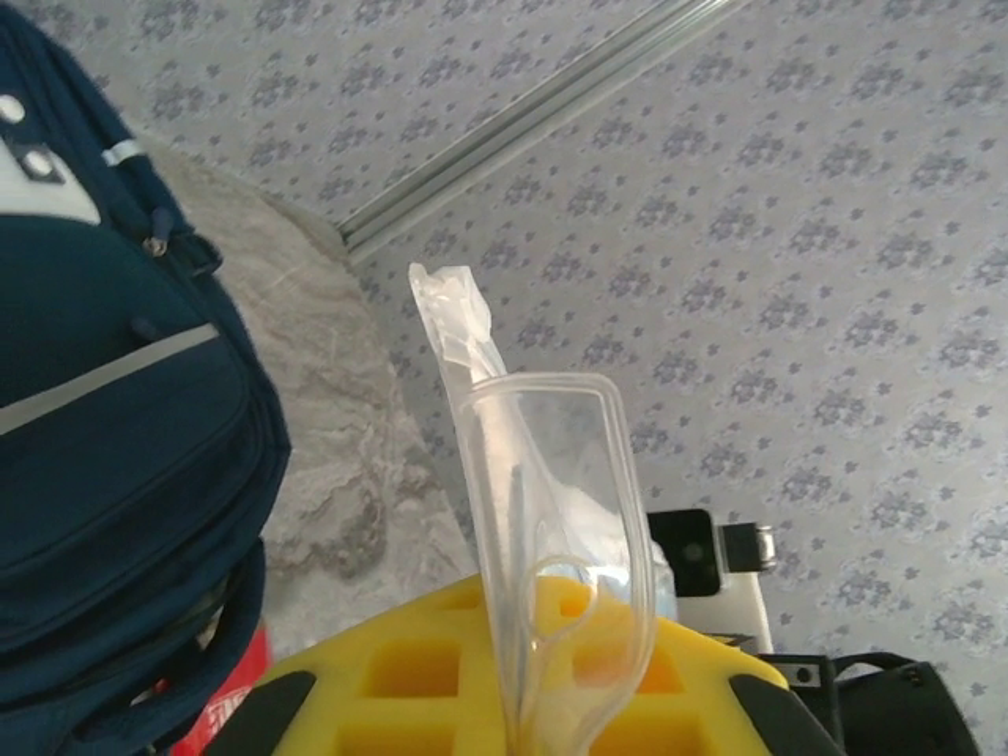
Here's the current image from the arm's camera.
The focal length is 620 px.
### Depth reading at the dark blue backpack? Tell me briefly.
It's 12.0 inches away.

